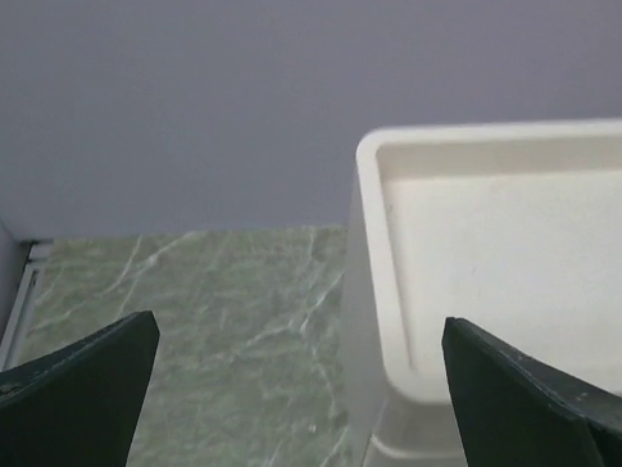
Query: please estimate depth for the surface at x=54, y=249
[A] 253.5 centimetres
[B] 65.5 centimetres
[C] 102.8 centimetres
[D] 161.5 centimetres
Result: [B]
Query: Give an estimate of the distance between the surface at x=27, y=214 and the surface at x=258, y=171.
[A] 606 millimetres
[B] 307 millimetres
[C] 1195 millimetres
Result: [B]
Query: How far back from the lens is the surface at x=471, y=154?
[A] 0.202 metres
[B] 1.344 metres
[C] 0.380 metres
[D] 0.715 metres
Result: [C]
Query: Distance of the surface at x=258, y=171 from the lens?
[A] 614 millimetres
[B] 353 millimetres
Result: [A]
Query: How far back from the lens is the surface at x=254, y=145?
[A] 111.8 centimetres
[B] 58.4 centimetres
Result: [B]
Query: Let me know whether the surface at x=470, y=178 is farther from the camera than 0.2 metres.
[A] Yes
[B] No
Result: [A]
